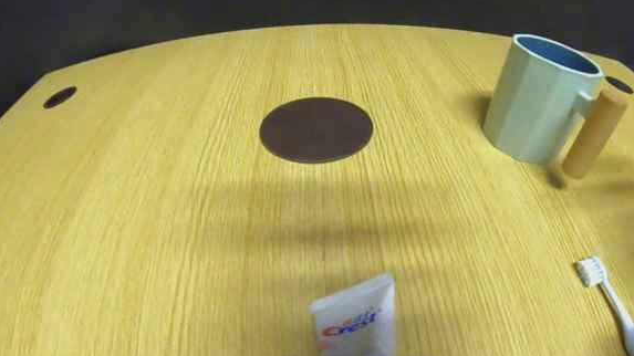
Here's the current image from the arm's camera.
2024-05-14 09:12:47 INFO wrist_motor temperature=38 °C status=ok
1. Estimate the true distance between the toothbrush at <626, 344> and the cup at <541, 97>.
roughly 215 millimeters
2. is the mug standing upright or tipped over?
it's standing upright.
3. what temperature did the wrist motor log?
38 °c
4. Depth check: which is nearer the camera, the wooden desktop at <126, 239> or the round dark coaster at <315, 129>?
the wooden desktop
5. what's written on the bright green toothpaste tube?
the tube is actually white, not bright green, and it says crest.
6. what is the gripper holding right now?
no gripper can be seen in the photo, and nothing looks like it's being held.
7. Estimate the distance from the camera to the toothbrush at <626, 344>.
roughly 134 millimeters
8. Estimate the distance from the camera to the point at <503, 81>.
roughly 253 millimeters
